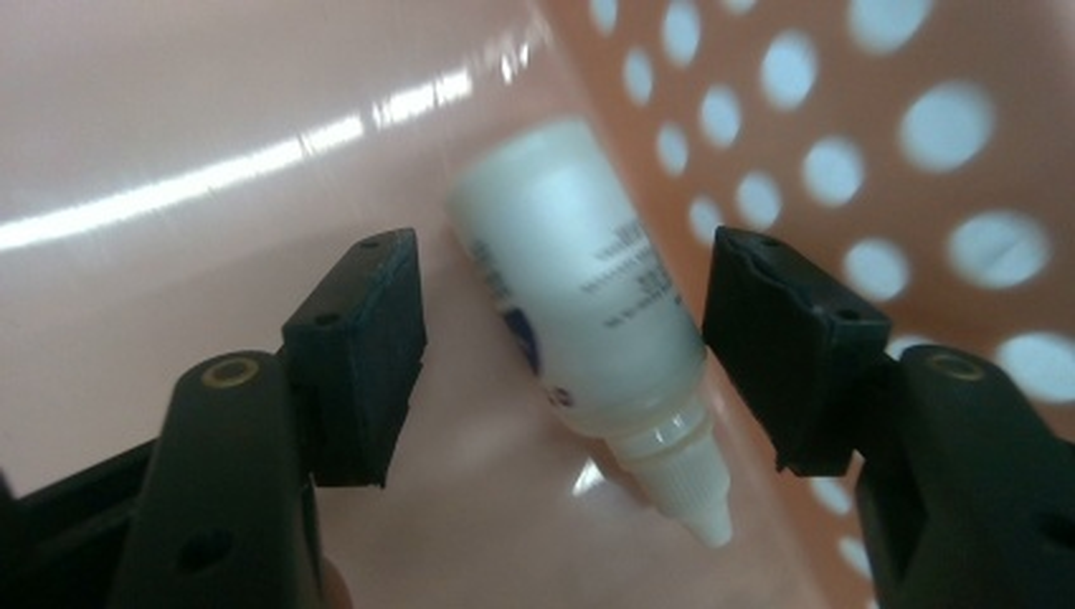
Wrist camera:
In this photo, the way the small white dropper bottle near column 584, row 305 must go, left or right, to reach the basket near column 888, row 115 is right.
Along the image's vertical axis, the small white dropper bottle near column 584, row 305 is displaced from the basket near column 888, row 115 in this direction: down.
